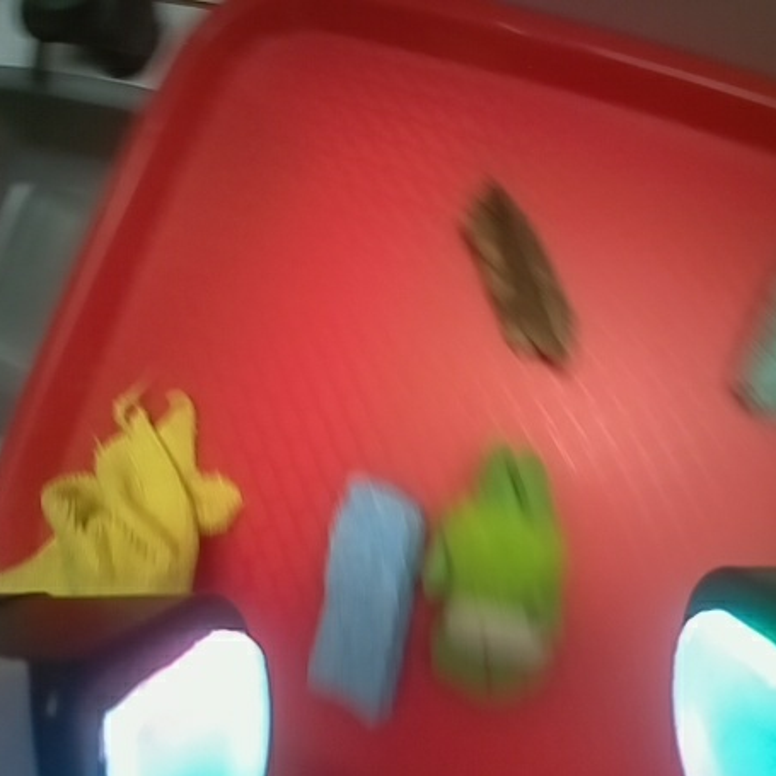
Suppose a hand passes sideways just in front of the lens, blocking the green plush frog later than the blue sponge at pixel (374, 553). From which side, right or left, did it enter? left
From which side should air be blown at the yellow cloth at pixel (128, 521) to move it away from the photo's middle, right or left? right
Suppose the image is mirrored so that its top and bottom trade places. Is the yellow cloth at pixel (128, 521) then on the right or left side? left
If a caption for this image read 'the green plush frog is on the right, the blue sponge is on the left', would the caption contain an error? no
